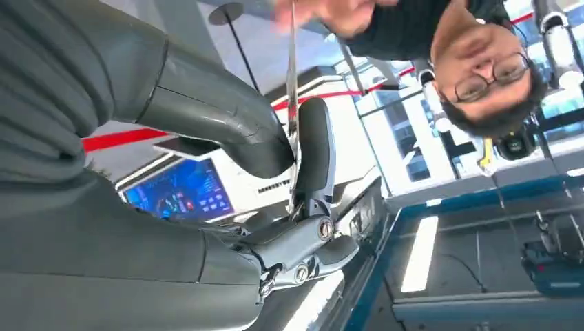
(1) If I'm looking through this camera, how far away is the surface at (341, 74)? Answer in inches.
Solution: around 233.0 inches
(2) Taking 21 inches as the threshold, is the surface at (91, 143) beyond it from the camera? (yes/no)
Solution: yes
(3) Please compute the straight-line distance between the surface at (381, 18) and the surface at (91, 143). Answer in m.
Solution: around 1.067 metres
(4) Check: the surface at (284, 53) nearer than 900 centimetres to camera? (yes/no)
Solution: yes
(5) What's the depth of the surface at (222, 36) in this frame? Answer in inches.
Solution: around 104.0 inches
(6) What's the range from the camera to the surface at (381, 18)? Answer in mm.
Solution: around 638 millimetres
